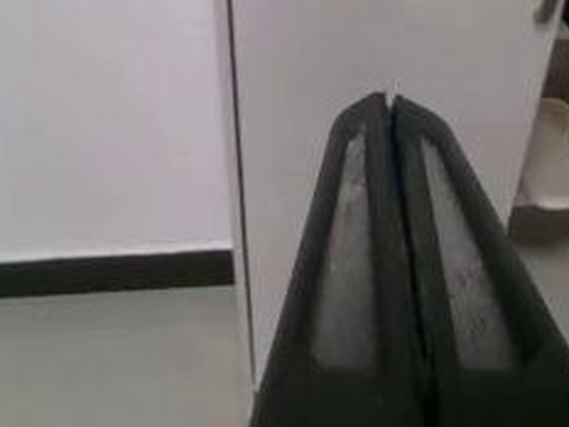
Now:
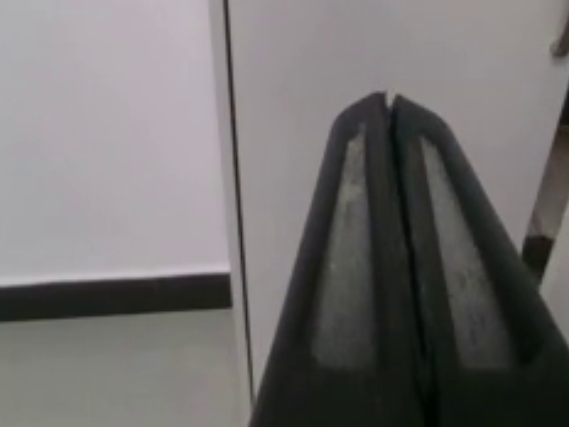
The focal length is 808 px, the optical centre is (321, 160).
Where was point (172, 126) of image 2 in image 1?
[176, 104]
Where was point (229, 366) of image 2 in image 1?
[232, 342]
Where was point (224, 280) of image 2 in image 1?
[226, 257]
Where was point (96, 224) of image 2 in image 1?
[103, 201]
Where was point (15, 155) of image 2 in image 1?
[25, 132]
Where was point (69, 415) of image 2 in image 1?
[77, 386]
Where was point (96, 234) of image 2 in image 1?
[103, 211]
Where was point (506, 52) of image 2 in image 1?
[491, 20]
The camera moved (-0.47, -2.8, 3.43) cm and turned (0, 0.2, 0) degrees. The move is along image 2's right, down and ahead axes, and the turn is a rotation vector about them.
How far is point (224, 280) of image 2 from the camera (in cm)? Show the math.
Match in image 1: (226, 257)
Lens distortion: small
With the camera's turn undone = (226, 257) rotated by (0, -0.2, 0) degrees = (223, 257)
Shift in y = 257 - 280 = -23 px
Pixels from centre = 257 - 160 = 97 px
Depth = (focal length · move down - pixels from centre · move ahead) / shift = (808 · (-2.8) - 97 · 3.43) / (-23) = (-2262.4 - 332.71) / (-23) = -2595.11 / (-23) = 112.8 cm
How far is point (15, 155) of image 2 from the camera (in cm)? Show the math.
Match in image 1: (25, 132)
Lens distortion: small
With the camera's turn undone = (25, 132) rotated by (0, -0.2, 0) degrees = (22, 132)
Shift in y = 132 - 155 = -23 px
Pixels from centre = 132 - 160 = -28 px
Depth = (focal length · move down - pixels from centre · move ahead) / shift = (808 · (-2.8) - (-28) · 3.43) / (-23) = (-2262.4 - (-96.04)) / (-23) = -2166.36 / (-23) = 94.2 cm
